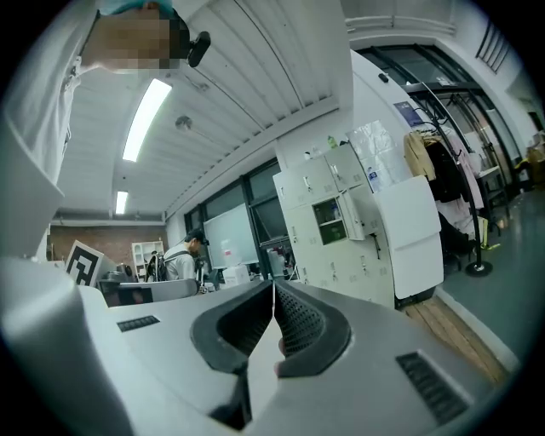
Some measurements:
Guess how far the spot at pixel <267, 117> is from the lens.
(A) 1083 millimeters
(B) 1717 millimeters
B
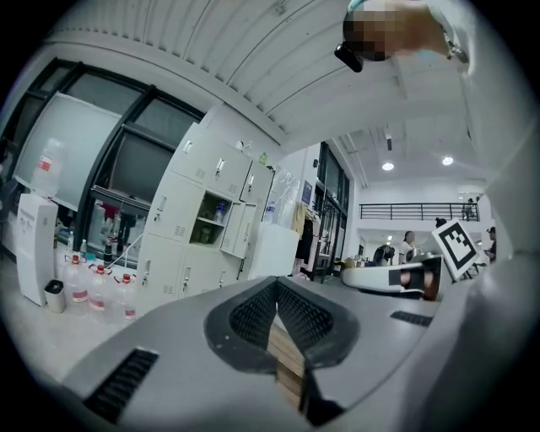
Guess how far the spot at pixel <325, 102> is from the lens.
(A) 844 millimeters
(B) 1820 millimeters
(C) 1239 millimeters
C
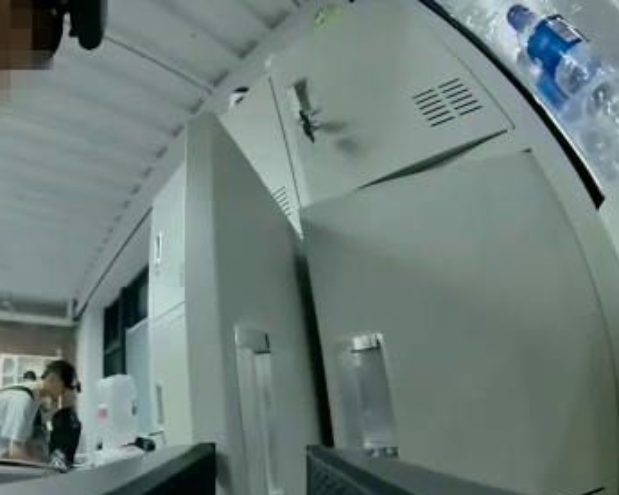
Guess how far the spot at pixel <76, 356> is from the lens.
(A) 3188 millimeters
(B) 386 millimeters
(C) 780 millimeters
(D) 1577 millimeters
A
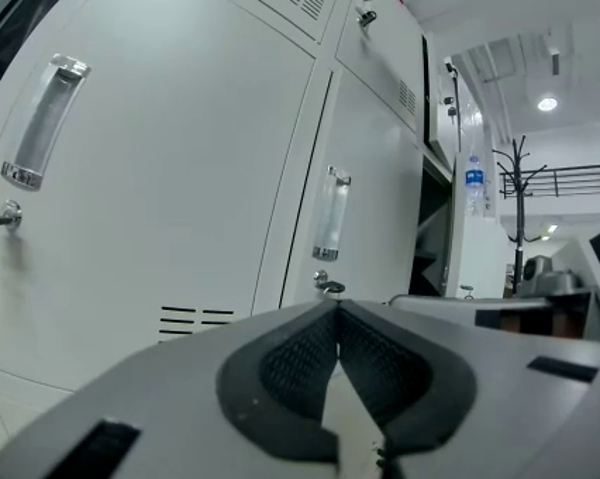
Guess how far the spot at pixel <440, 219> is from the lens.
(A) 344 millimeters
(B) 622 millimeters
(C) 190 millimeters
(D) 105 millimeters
B
